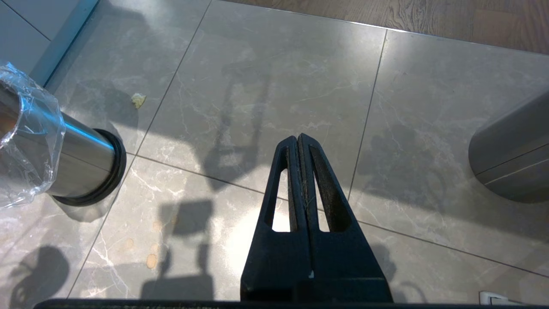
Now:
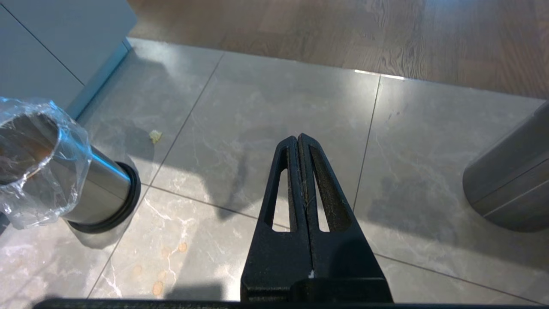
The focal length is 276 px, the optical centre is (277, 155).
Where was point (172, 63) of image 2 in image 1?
[152, 13]
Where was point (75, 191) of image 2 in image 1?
[50, 167]
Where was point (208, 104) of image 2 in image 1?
[195, 63]
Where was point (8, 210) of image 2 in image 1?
out of view
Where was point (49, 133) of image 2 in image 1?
[11, 102]
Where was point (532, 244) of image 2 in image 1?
[534, 215]
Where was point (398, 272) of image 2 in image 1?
[396, 243]
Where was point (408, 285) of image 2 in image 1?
[405, 256]
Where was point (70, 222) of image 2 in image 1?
[53, 196]
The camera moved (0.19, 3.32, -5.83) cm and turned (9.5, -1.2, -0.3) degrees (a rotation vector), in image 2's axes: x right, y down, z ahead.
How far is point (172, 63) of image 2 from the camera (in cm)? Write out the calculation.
In image 1: (152, 13)
Lens distortion: small
Corrected for the turn = (152, 13) rotated by (-9.5, 1.2, 0.3) degrees = (167, 67)
Parallax in x = 167 − 172 = -5 px, too small to triangulate
Estimated depth ≈ 105.8 cm
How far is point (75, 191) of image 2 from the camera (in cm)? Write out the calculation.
In image 1: (50, 167)
Lens distortion: small
Corrected for the turn = (50, 167) rotated by (-9.5, 1.2, 0.3) degrees = (55, 212)
Parallax in y = 212 − 191 = 21 px
Pixels from centre = 212 − 155 = 57 px
Depth = (focal length × move down − pixels from centre × move ahead) ÷ parallax = (276 × 3.32 − 57 × (-5.83)) ÷ 21 = (916.32 − (-332.31)) ÷ 21 = 1248.63 ÷ 21 = 59.5 cm
